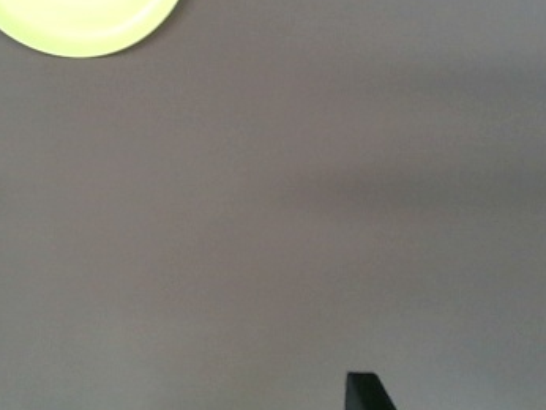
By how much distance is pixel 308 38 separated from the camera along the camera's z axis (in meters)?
0.494

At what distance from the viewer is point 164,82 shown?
0.497 metres

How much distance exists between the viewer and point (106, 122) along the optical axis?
0.506 metres

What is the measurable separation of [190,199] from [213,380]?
203mm

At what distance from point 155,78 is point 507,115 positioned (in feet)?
0.990

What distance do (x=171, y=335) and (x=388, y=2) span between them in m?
0.365

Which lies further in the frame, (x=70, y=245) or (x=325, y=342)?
(x=325, y=342)

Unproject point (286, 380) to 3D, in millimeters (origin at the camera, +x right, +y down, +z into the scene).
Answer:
(12, 178, 638)

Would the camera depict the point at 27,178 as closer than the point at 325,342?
Yes

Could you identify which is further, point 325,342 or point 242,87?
point 325,342

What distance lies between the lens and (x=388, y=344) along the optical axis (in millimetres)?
630

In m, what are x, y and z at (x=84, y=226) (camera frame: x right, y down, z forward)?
(-0.171, 0.019, 0.544)

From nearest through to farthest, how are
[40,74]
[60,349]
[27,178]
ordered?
[40,74], [27,178], [60,349]

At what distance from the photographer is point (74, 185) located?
527mm

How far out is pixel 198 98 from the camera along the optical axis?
1.658 feet

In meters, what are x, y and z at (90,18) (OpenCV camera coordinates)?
(-0.144, -0.148, 0.464)

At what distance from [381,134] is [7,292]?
0.375 meters

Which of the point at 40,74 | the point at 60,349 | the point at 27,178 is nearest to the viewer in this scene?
the point at 40,74

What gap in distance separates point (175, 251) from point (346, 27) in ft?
0.817

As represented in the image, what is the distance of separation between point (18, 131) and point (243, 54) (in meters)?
0.203

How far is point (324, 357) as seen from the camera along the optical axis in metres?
0.629

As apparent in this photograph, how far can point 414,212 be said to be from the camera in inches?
22.43

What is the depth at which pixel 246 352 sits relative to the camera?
618mm
